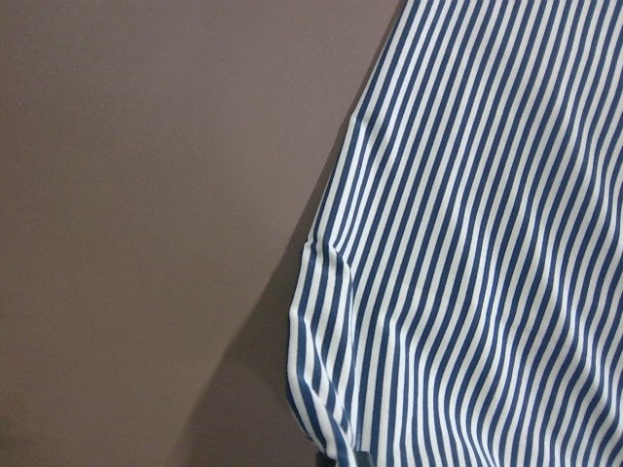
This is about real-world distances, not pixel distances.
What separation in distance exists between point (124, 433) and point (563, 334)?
22.0cm

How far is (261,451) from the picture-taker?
20.9 centimetres

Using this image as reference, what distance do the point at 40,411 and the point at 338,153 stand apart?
18.3 cm

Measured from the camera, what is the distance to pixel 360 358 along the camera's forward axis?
0.213 m

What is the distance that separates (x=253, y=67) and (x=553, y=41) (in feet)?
0.520

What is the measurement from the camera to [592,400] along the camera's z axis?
23.0 centimetres

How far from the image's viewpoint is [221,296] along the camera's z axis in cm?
21.4

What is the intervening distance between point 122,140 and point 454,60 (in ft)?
0.558

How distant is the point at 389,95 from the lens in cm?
22.5

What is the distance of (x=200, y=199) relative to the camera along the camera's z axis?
0.711 feet

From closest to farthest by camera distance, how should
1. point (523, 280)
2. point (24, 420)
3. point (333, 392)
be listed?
point (333, 392) → point (24, 420) → point (523, 280)

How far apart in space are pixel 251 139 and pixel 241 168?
0.015 meters

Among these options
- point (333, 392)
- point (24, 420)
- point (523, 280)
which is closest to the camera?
point (333, 392)

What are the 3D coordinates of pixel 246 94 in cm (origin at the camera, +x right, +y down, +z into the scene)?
(-3.2, -6.9, 22.2)

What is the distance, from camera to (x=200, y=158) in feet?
0.717

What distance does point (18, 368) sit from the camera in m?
0.207

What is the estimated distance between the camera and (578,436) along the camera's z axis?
0.753 ft

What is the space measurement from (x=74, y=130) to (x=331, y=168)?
125 millimetres

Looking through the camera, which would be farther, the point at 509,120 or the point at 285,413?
the point at 509,120

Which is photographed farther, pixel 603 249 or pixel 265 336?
pixel 603 249

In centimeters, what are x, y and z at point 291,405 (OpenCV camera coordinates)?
(-0.8, 6.6, 17.6)

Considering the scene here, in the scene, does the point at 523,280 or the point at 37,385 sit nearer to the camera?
the point at 37,385

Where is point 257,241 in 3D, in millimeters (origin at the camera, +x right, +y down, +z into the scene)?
(-26, 3, 217)
